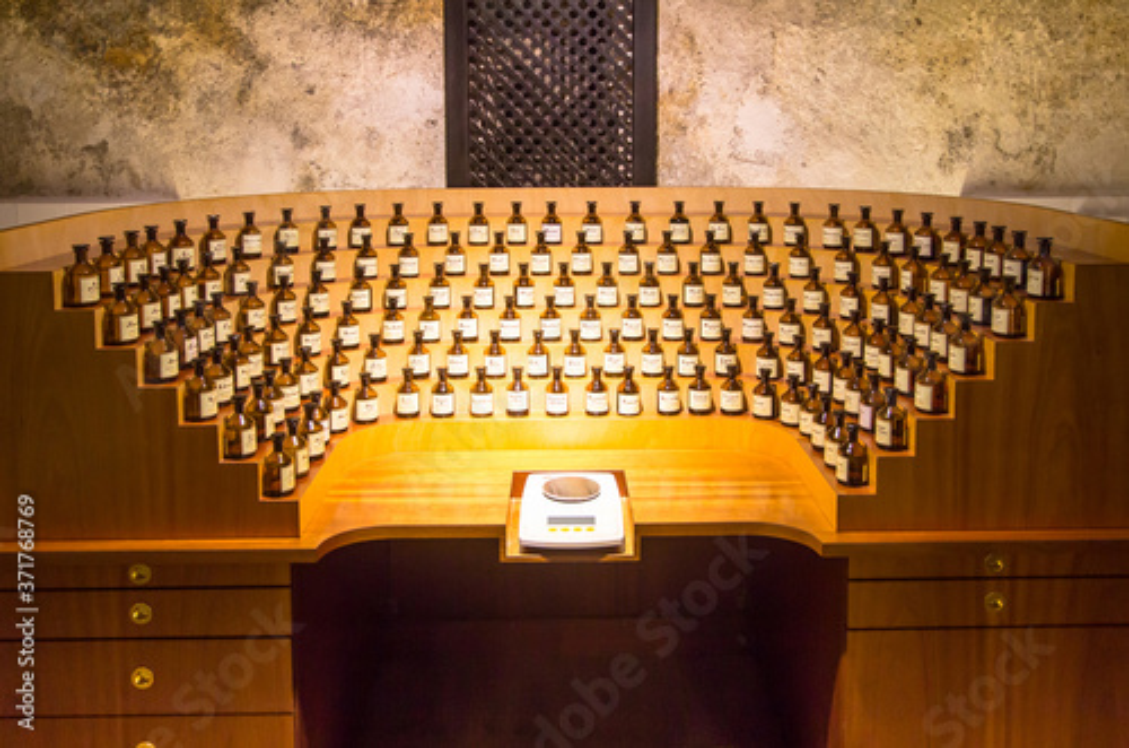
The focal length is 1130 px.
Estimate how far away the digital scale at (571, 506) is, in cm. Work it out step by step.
Opposite edges: (519, 510), (624, 510)
Actual size ≈ 29.0 cm
Apparent size = 624 - 519 = 105 px
Depth = focal length × actual size / apparent size = 1130 × 29.0 / 105 = 312.1 cm
